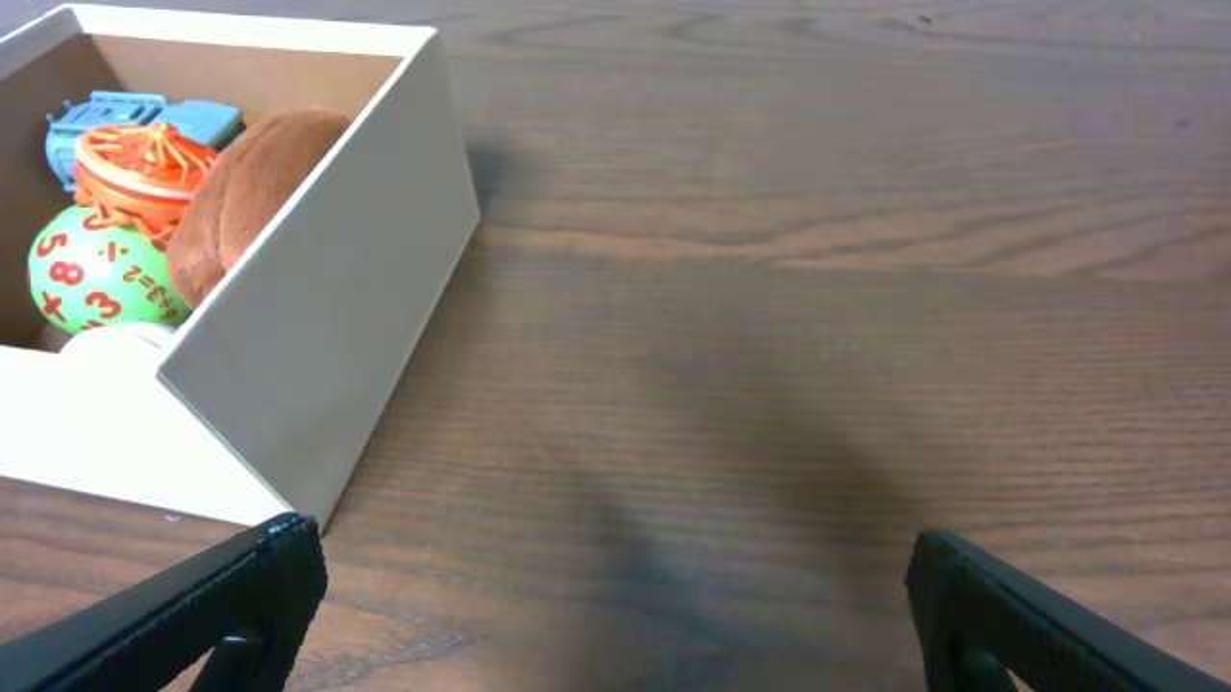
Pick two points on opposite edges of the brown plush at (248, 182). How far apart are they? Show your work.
Actual size ≈ 8.2 cm
Opposite edges: (171, 276), (309, 110)
Size in the image = √((309 − 171)² + (276 − 110)²) = 216 px
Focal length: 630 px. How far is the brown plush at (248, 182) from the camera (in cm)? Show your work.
Depth = focal length × actual size ÷ size in the image = 630 × 8.2 ÷ 216 = 23.9 cm
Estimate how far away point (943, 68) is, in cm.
43.2
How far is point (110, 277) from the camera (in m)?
0.236
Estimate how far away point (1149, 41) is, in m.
0.450
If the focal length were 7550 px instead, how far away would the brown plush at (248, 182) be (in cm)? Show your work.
Depth = focal length × actual size ÷ size in the image = 7550 × 8.2 ÷ 216 = 286.6 cm
